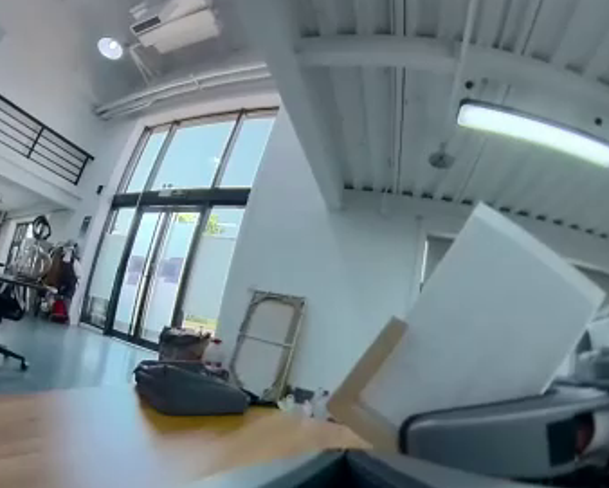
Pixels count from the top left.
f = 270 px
How far is pixel (438, 126) from where the picture was taken (feet)? Roughly is fine. Reply in plain English.
Looks like 7 feet.
Depth ordering question: the bag near (188, 389) in front of the card near (503, 323) relative to the camera? (yes/no)
No.
Pixel (451, 105) is it farther from camera than pixel (247, 74)? (yes/no)
No.
please estimate depth for pixel (409, 256)
Report lengths in feet. Roughly is fine. Reply in plain English.
Depth: 10 feet.
Is pixel (101, 479) further back in the scene than pixel (445, 135)? (yes/no)
No.
Measure how far the card near (503, 323) and pixel (247, 74) are from each other. Report lengths in feet. Roughly is fine. Reply in plain English.
It comes to 17 feet.
the depth at pixel (499, 162) (feet)? Roughly is fine. Reply in plain English.
Approximately 7 feet.
